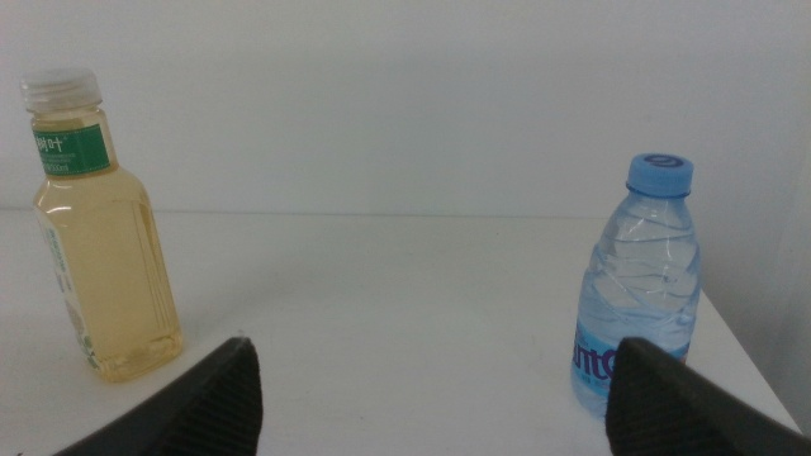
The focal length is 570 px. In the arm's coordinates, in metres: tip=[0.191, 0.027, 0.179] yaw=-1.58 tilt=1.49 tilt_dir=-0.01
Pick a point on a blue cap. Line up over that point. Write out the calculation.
Blue cap: at (660, 172)
Spot straight below the gripper: below the image
Offset right in the image ≈ 0.122 m
Offset up in the image ≈ 0.182 m
Image right, in the arm's axes = (cos(yaw), sin(yaw)) = (cos(-1.58), sin(-1.58)) = (-0.009, -1.000)
Image up, in the arm's axes = (-sin(yaw), cos(yaw)) = (1.000, -0.009)
Move = offset right × image right + offset up × image up = 0.122 × (-0.009, -1.000) + 0.182 × (1.000, -0.009) = (0.181, -0.124) m
Target = tip + move = (0.191, 0.027) + (0.181, -0.124) = (0.372, -0.097) m
Distance to move = √(0.181² + (-0.124)²) = 0.219 m
Lined up already (within 0.02 m)? 0.219 ≥ 0.02, so no
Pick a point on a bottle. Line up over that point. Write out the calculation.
Bottle: at (91, 200)
Spot straight below the gripper: below the image
Offset right in the image ≈ -0.192 m
Offset up in the image ≈ 0.221 m
Image right, in the arm's axes = (cos(yaw), sin(yaw)) = (cos(-1.58), sin(-1.58)) = (-0.009, -1.000)
Image up, in the arm's axes = (-sin(yaw), cos(yaw)) = (1.000, -0.009)
Move = offset right × image right + offset up × image up = -0.192 × (-0.009, -1.000) + 0.221 × (1.000, -0.009) = (0.223, 0.190) m
Target = tip + move = (0.191, 0.027) + (0.223, 0.190) = (0.414, 0.217) m
Distance to move = √(0.223² + 0.190²) = 0.293 m
Lined up already (within 0.02 m)? 0.293 ≥ 0.02, so no
